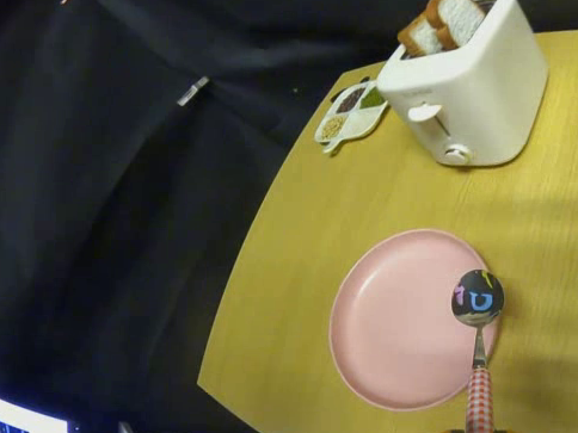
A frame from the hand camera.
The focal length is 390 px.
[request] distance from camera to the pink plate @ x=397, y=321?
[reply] 39.6 centimetres
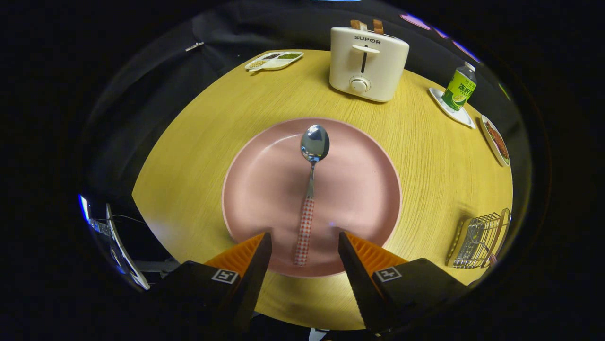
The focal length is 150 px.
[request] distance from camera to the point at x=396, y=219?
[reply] 13.3 centimetres
